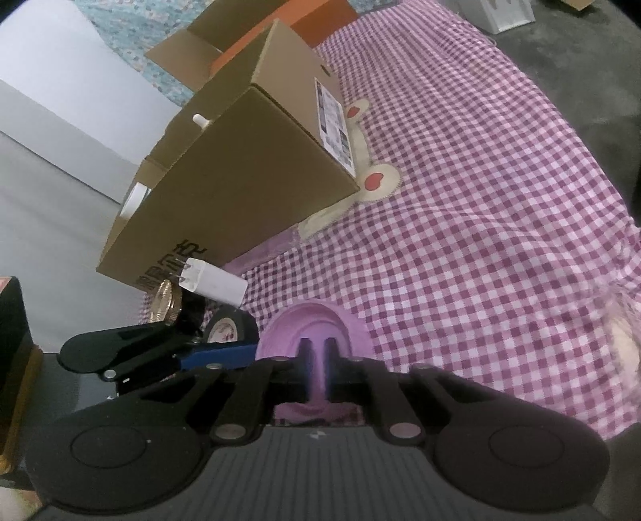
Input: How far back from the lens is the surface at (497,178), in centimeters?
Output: Close to 14.5 centimeters.
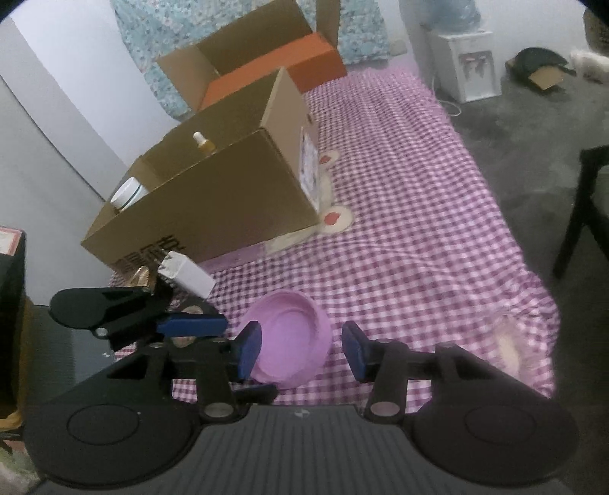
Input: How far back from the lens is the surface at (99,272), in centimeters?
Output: Close to 111.4 centimeters.
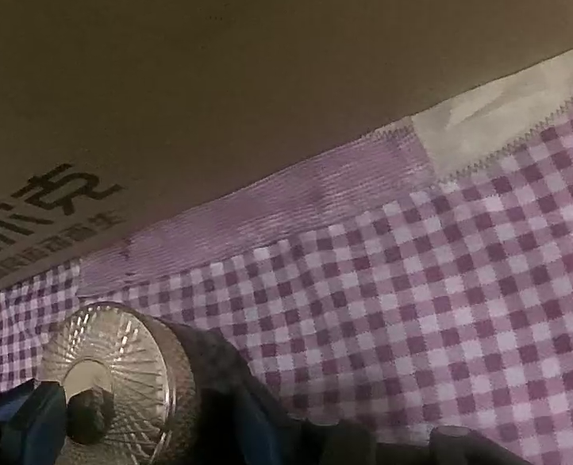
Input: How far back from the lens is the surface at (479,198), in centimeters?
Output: Close to 15.3 centimeters.
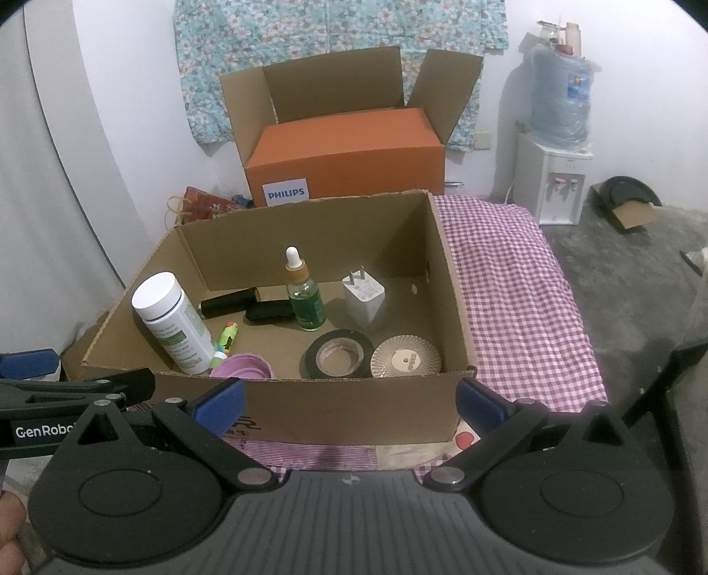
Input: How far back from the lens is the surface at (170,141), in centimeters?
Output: Close to 103.6 centimeters.
